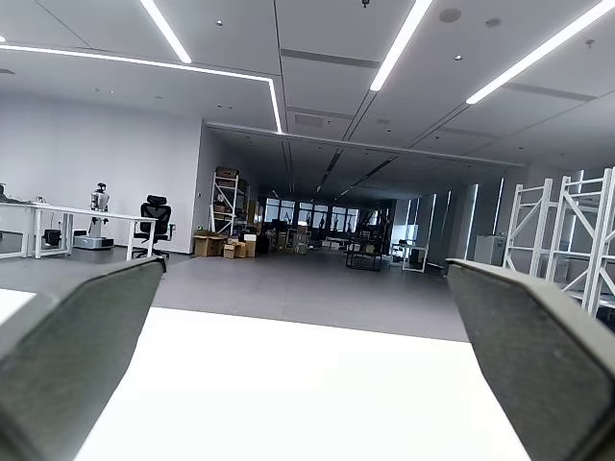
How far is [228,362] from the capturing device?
35.8 cm

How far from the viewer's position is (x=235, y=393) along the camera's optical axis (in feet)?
0.987

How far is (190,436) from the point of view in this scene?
0.237 meters

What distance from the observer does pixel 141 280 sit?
8.2cm

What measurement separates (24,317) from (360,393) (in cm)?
32.3

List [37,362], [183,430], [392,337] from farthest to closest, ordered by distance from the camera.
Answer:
[392,337]
[183,430]
[37,362]

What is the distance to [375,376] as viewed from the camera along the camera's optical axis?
35.4cm

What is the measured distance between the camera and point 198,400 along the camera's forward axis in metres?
0.282

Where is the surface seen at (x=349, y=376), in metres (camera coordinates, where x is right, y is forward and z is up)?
(0.051, 0.351, -0.153)

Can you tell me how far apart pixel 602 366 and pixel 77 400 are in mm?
94

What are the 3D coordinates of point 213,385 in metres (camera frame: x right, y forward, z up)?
(-0.098, 0.309, -0.144)

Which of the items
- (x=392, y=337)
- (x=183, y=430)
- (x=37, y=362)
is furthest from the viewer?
(x=392, y=337)

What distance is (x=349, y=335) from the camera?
460 millimetres

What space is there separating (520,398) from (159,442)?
258mm

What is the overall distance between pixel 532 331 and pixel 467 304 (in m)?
0.024

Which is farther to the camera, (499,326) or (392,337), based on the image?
(392,337)

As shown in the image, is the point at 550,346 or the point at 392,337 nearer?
the point at 550,346

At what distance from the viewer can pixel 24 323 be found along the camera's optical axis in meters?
0.049

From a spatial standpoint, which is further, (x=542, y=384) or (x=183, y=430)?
(x=183, y=430)

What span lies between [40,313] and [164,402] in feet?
0.895

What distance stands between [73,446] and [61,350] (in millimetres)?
22

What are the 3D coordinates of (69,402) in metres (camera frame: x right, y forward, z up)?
(-0.046, 0.056, -0.030)

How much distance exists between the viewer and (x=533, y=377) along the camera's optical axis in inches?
2.31
